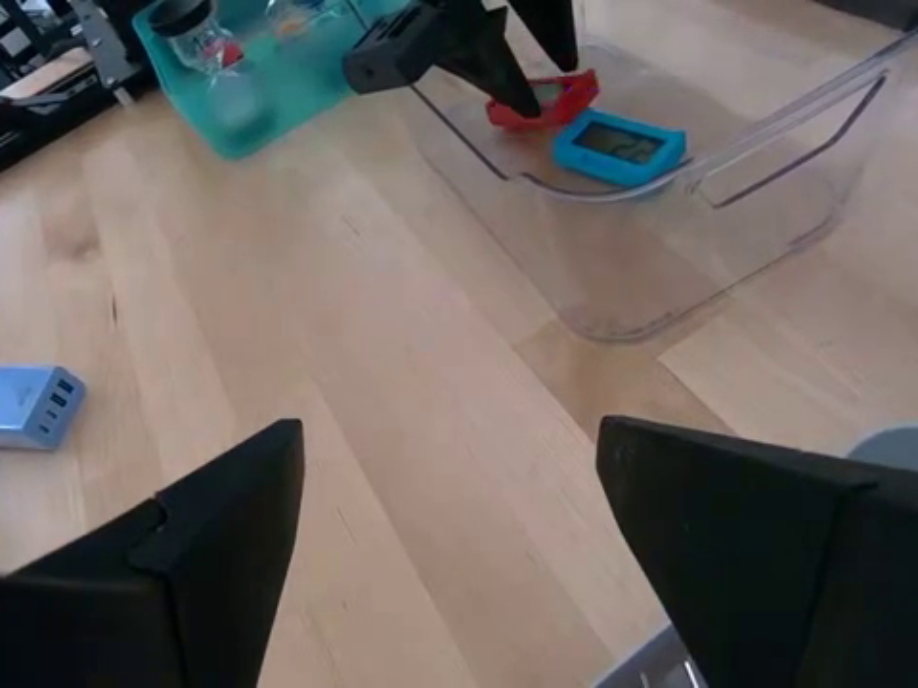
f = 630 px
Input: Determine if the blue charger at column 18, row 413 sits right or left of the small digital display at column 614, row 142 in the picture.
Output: Left.
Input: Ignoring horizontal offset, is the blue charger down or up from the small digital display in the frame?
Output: Down.
